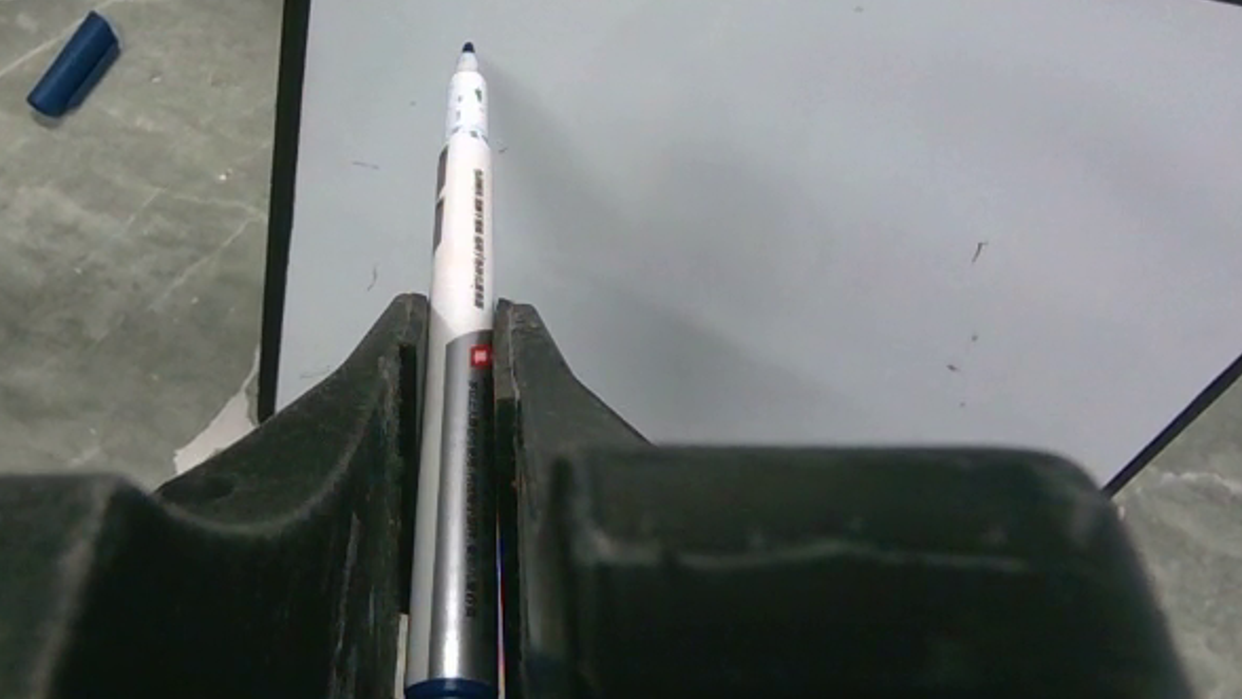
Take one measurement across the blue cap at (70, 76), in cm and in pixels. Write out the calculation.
Actual size ≈ 4.1 cm
Endpoints: (42, 115), (109, 25)
Size in the image = √((109 - 42)² + (115 - 25)²) = 112 px
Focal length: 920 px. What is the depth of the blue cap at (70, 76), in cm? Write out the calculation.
Depth = focal length · actual size / size in the image = 920 · 4.1 / 112 = 33.7 cm
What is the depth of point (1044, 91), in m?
0.223
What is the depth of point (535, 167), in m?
0.235
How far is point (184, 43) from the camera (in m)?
0.356
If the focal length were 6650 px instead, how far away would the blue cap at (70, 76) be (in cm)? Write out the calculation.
Depth = focal length · actual size / size in the image = 6650 · 4.1 / 112 = 243.4 cm
